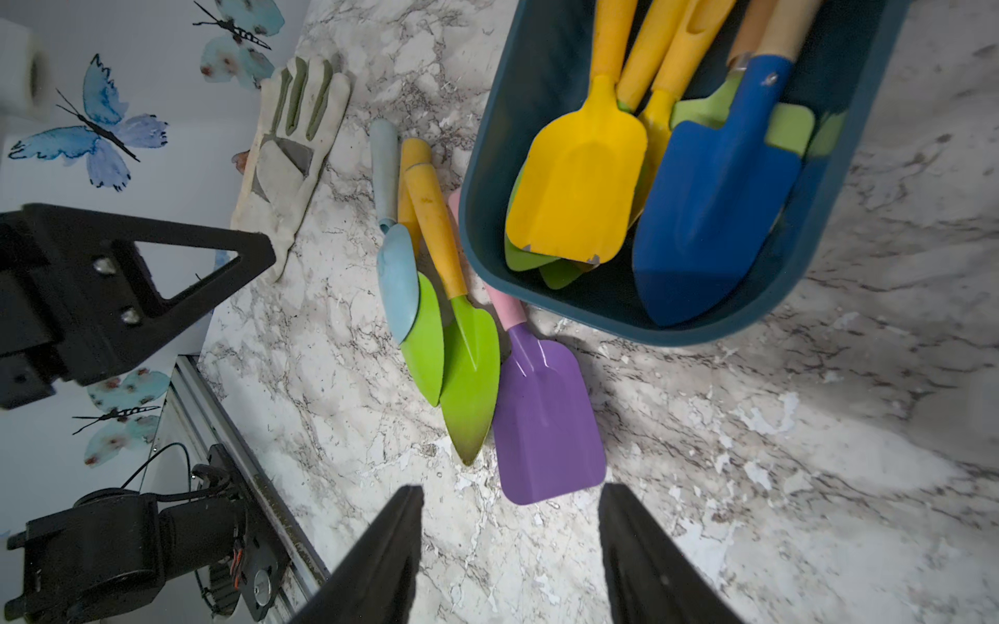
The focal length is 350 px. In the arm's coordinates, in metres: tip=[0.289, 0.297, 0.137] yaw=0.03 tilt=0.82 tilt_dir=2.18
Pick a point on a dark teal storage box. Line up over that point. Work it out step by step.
Dark teal storage box: at (487, 161)
Going straight down, the gripper lands at: (605, 448)
Error right in the image ≈ -0.051 m
Error up in the image ≈ 0.152 m
Image right, in the arm's axes = (cos(yaw), sin(yaw)) = (cos(0.03), sin(0.03)) = (1.000, 0.030)
Image up, in the arm's axes = (-sin(yaw), cos(yaw)) = (-0.030, 1.000)
Move = error right × image right + error up × image up = -0.051 × (1.000, 0.030) + 0.152 × (-0.030, 1.000) = (-0.056, 0.150) m
New position = tip + move = (0.289, 0.297) + (-0.056, 0.150) = (0.233, 0.447) m
Distance to move = √((-0.056)² + 0.150²) = 0.160 m
Lined up before the move (within 0.02 m)? 0.160 ≥ 0.02, so no
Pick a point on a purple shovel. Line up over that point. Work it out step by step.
Purple shovel: at (547, 416)
Going straight down, the gripper lands at: (605, 448)
Error right in the image ≈ -0.041 m
Error up in the image ≈ 0.013 m
Image right, in the arm's axes = (cos(yaw), sin(yaw)) = (cos(0.03), sin(0.03)) = (1.000, 0.030)
Image up, in the arm's axes = (-sin(yaw), cos(yaw)) = (-0.030, 1.000)
Move = error right × image right + error up × image up = -0.041 × (1.000, 0.030) + 0.013 × (-0.030, 1.000) = (-0.041, 0.012) m
New position = tip + move = (0.289, 0.297) + (-0.041, 0.012) = (0.248, 0.309) m
Distance to move = √((-0.041)² + 0.012²) = 0.043 m
Lined up before the move (within 0.02 m)? 0.043 ≥ 0.02, so no
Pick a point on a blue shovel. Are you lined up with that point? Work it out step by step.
Blue shovel: at (714, 216)
Going straight down, the gripper lands at: (605, 448)
Error right in the image ≈ 0.060 m
Error up in the image ≈ 0.109 m
Image right, in the arm's axes = (cos(yaw), sin(yaw)) = (cos(0.03), sin(0.03)) = (1.000, 0.030)
Image up, in the arm's axes = (-sin(yaw), cos(yaw)) = (-0.030, 1.000)
Move = error right × image right + error up × image up = 0.060 × (1.000, 0.030) + 0.109 × (-0.030, 1.000) = (0.057, 0.111) m
New position = tip + move = (0.289, 0.297) + (0.057, 0.111) = (0.346, 0.408) m
Distance to move = √(0.057² + 0.111²) = 0.125 m
Lined up (within 0.02 m)? 0.125 ≥ 0.02, so no
